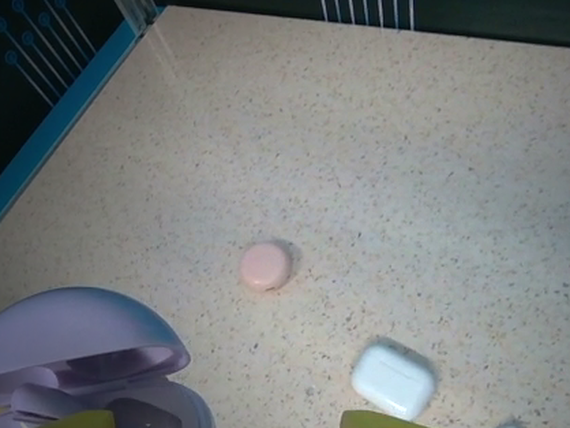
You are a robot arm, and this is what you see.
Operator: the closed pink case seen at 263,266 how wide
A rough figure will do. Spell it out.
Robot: five centimetres
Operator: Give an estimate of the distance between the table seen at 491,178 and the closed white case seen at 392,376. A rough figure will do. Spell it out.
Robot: twenty-one centimetres
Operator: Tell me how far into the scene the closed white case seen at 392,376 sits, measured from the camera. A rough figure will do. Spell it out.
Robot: forty-one centimetres
